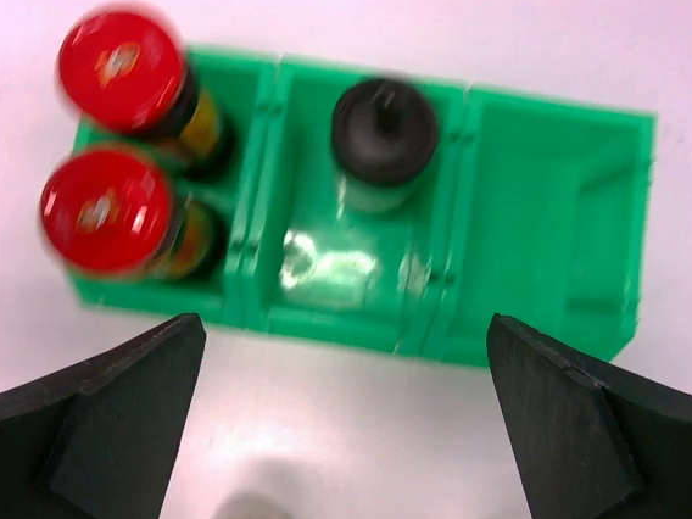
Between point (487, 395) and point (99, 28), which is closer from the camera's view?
point (99, 28)

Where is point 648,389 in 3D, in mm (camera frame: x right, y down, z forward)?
(54, 23, 85)

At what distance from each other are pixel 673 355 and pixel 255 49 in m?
0.40

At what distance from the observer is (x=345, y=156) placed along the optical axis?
0.26 metres

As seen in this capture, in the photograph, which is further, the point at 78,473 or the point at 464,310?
the point at 464,310

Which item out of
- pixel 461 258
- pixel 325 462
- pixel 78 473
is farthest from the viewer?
pixel 325 462

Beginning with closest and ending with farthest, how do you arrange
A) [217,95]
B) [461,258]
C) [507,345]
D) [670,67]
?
[507,345]
[461,258]
[217,95]
[670,67]

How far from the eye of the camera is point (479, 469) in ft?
1.17

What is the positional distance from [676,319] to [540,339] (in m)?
0.33

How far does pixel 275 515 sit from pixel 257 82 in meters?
0.31

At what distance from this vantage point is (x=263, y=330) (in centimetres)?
32.8

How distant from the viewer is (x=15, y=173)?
1.228ft

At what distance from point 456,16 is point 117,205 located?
30.4 cm

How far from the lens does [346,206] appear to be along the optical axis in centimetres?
36.7

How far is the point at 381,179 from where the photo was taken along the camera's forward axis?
0.867 ft

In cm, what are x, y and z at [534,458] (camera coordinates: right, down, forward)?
(4.4, 4.6, 11.1)

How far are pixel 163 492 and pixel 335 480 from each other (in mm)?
263

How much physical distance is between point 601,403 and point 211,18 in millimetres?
404

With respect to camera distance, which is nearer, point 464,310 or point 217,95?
point 217,95

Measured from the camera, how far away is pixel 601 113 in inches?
11.80

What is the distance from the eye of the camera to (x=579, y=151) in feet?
1.15

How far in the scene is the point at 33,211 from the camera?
372 mm

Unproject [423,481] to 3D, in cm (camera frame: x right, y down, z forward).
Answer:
(5.8, 16.5, 35.6)
